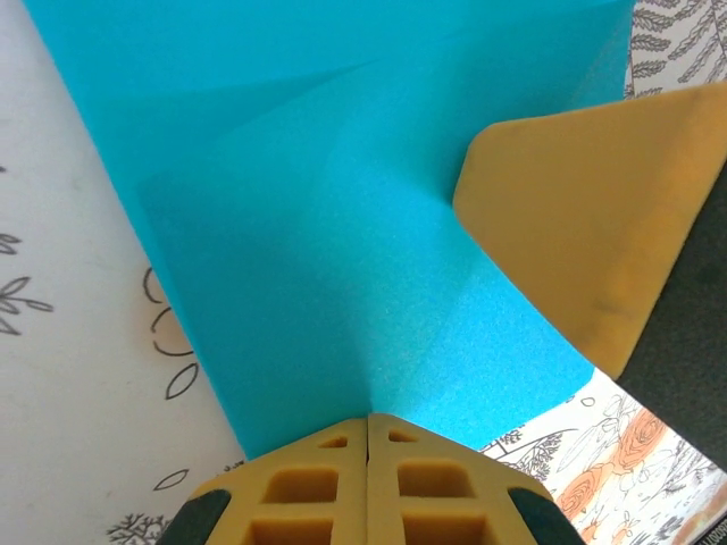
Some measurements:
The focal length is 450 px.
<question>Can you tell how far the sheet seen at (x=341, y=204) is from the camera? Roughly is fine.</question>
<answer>approximately 7 cm</answer>
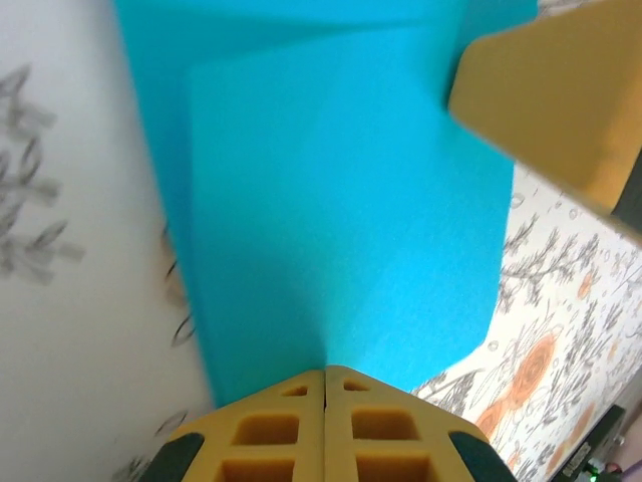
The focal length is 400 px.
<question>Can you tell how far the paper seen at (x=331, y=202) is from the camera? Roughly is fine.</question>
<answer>approximately 8 cm</answer>
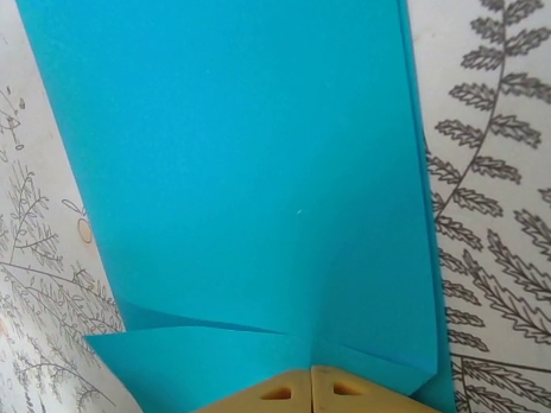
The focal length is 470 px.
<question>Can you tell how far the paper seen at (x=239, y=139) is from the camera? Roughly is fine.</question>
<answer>approximately 9 cm</answer>
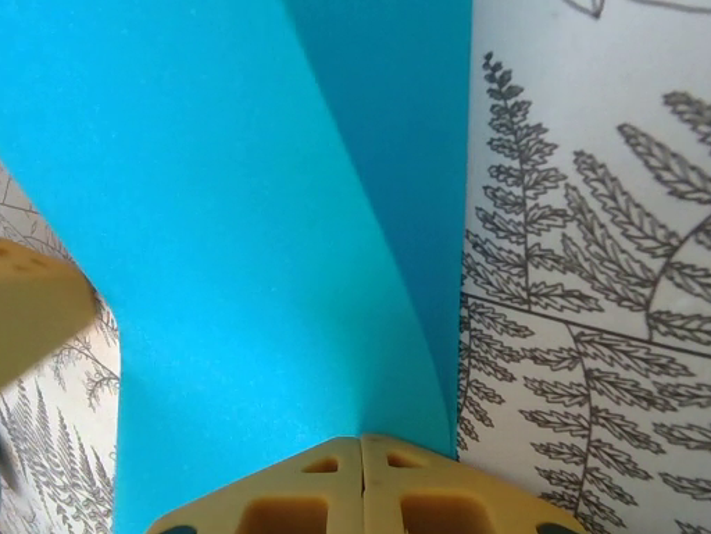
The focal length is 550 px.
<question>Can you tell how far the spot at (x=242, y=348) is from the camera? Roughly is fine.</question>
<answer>approximately 11 cm</answer>
